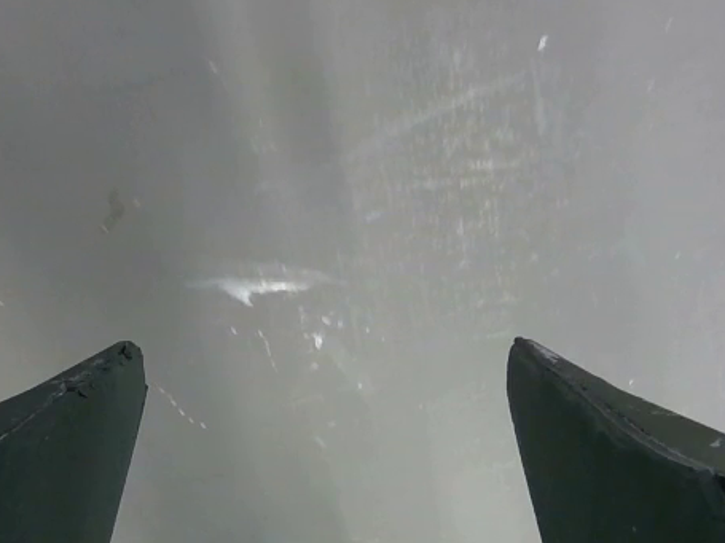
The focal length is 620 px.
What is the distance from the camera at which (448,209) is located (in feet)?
0.953

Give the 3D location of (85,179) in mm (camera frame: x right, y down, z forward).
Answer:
(-113, -38, 246)

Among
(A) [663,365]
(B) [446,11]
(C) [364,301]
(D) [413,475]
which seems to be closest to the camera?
(B) [446,11]

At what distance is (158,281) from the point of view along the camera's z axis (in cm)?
26.4

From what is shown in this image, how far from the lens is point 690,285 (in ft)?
1.108

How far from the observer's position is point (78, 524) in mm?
108

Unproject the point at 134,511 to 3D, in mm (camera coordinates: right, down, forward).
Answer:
(-109, 115, 289)

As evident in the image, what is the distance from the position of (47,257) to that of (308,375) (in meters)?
0.127

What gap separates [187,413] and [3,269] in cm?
10.1

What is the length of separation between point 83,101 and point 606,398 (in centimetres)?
21.9

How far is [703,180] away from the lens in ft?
1.057

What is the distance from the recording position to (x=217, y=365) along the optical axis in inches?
11.05

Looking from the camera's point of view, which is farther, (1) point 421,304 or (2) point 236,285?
(1) point 421,304

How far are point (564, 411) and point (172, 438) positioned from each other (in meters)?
0.217

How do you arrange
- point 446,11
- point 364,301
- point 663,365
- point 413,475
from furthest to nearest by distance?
point 663,365, point 413,475, point 364,301, point 446,11

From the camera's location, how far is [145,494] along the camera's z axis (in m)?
0.288

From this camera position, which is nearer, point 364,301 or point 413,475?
point 364,301

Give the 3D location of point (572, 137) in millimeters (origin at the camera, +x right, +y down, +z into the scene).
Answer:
(98, -62, 297)

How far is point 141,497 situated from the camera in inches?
11.34

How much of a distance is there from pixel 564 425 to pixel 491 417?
0.721 feet

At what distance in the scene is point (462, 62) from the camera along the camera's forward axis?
0.275 meters

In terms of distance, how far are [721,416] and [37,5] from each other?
0.401 metres
